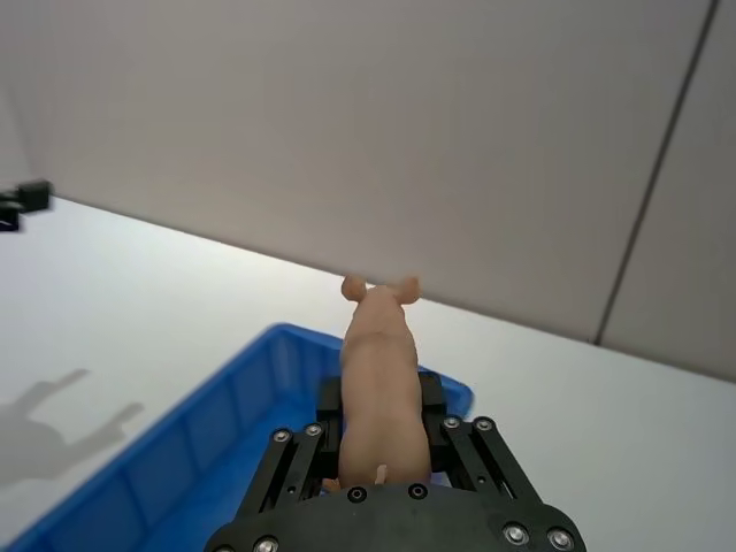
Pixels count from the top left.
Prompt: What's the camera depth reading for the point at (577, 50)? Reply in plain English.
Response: The depth is 0.381 meters.

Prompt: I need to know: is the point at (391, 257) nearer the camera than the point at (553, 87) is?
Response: no

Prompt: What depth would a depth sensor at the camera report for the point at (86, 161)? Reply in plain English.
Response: That's 0.713 meters.

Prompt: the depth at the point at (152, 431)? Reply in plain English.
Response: It's about 0.289 meters away.

